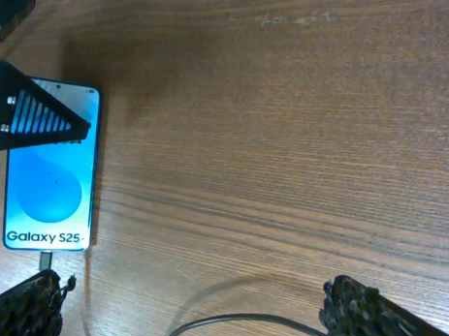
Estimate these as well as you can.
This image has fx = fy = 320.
Left/right offset of the phone seen at (50, 169) with respect to the end effector in cm? Number only. Positive means right.

-14.2

How far to go forward till I'm level with the phone seen at (50, 169) in cm? Number only.

20.1

